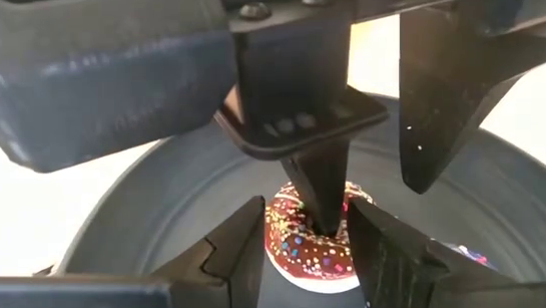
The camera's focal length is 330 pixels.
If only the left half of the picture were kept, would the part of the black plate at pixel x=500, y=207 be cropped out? yes
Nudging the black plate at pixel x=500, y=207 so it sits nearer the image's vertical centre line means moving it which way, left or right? left
